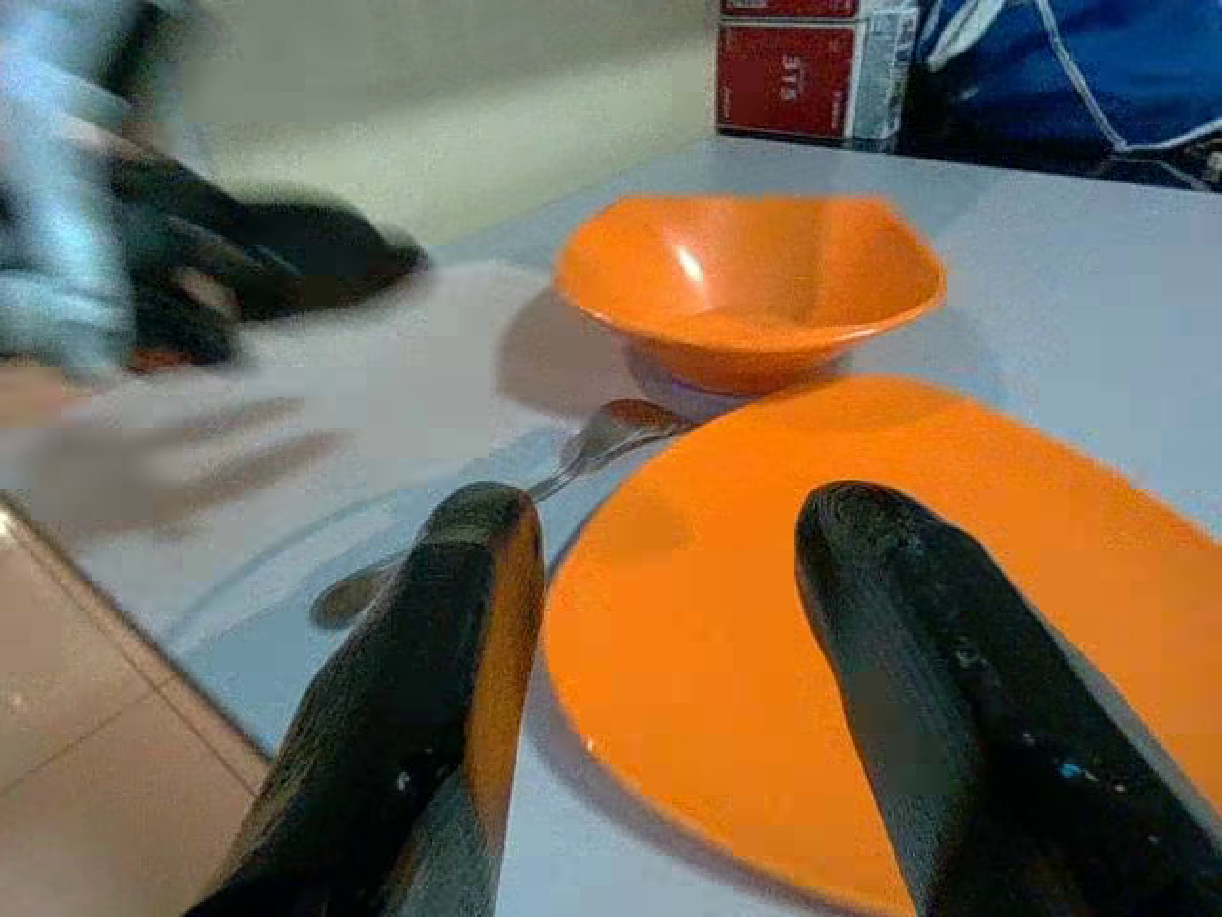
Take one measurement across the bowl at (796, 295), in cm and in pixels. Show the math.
Actual span: about 16.5 cm
Opposite edges: (560, 292), (939, 298)
Apparent span = sqrt((939 - 560)^2 + (298 - 292)^2) = 379 px
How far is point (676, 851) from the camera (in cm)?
18.1
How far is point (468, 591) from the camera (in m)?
0.071
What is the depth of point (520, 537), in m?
0.089
